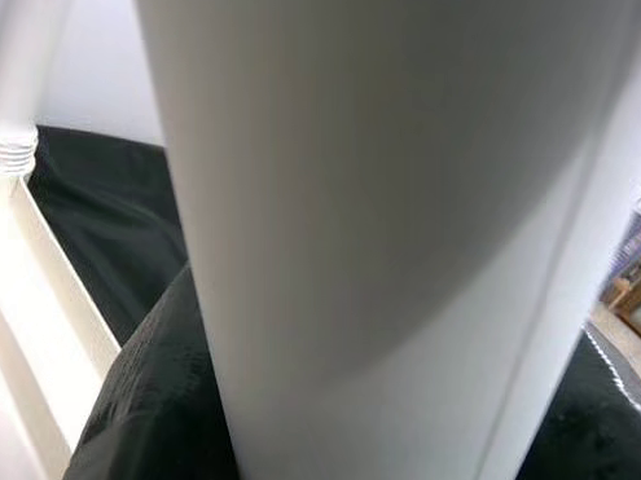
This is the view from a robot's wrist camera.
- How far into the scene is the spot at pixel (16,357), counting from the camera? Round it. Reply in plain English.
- About 29 centimeters.
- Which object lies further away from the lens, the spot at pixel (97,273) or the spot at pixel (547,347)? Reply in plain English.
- The spot at pixel (97,273) is the more distant one.
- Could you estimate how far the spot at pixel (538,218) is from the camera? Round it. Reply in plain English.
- Roughly 5 centimeters from the viewpoint.
